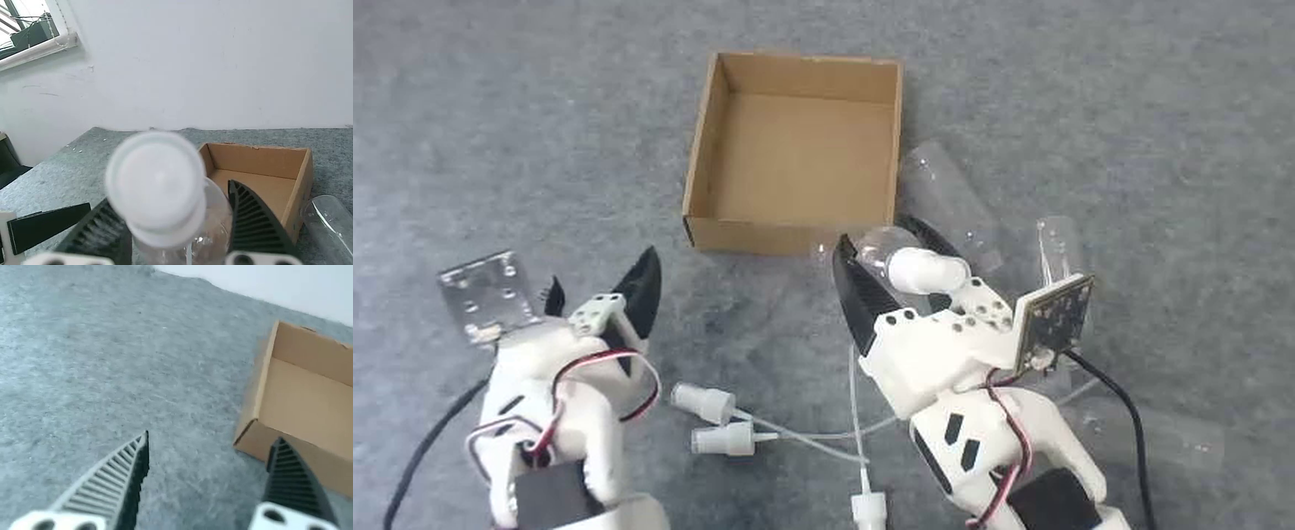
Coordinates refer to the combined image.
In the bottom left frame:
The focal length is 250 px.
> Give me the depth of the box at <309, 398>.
13.2 inches
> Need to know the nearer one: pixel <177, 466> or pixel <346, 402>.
Pixel <177, 466>
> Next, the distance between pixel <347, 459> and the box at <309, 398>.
5.4 inches
